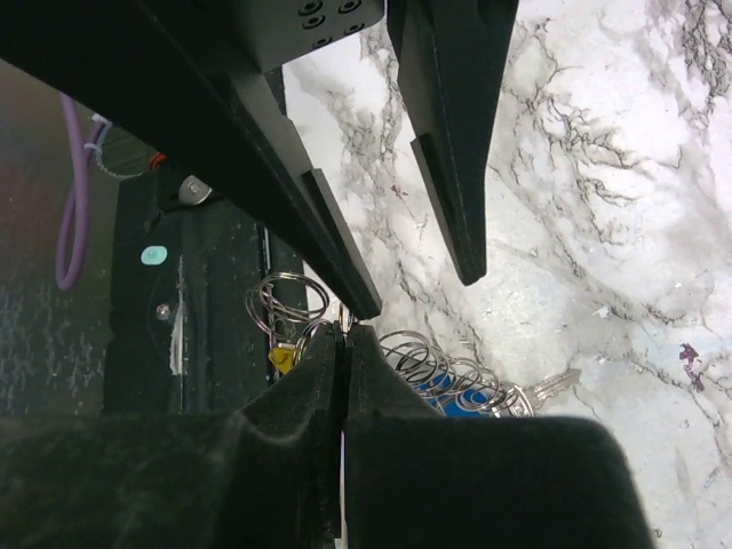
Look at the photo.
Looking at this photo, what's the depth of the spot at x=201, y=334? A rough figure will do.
12in.
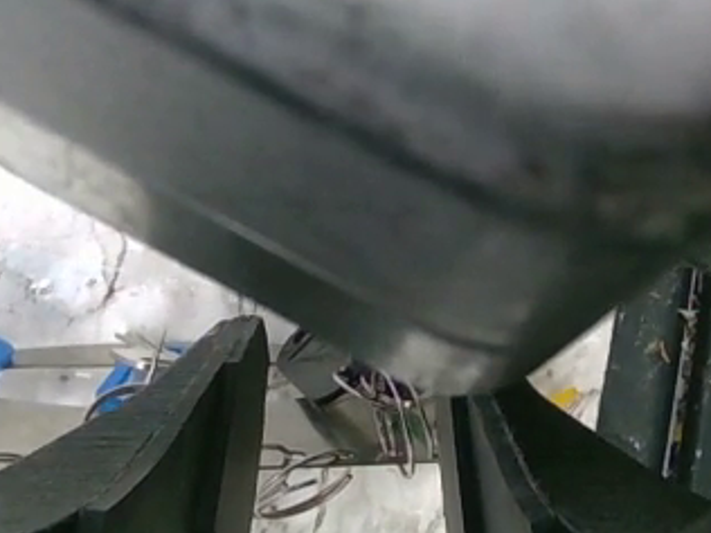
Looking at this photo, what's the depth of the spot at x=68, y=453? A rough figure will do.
4in.
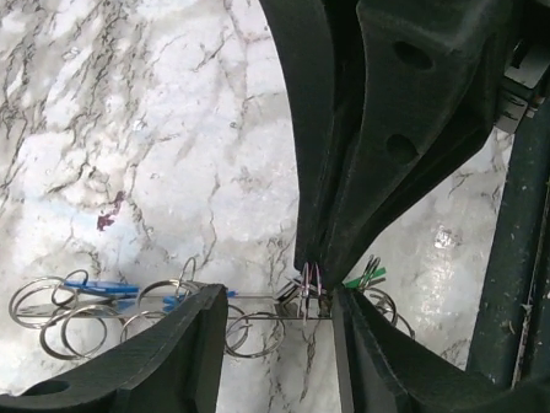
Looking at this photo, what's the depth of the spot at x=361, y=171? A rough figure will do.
5in.
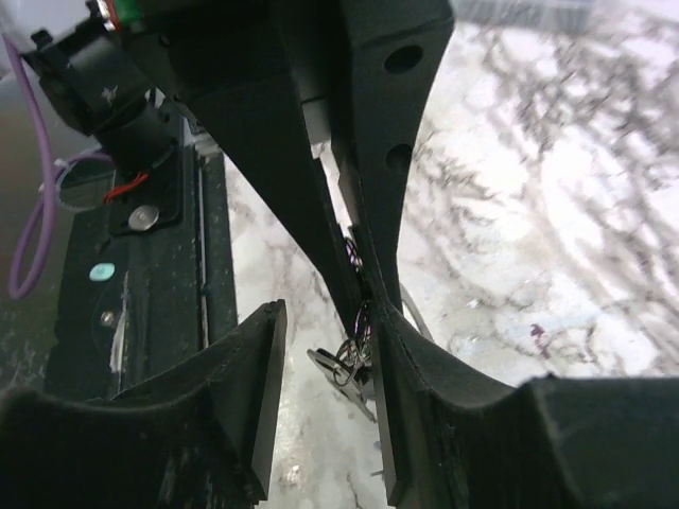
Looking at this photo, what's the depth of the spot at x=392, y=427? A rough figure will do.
4in.
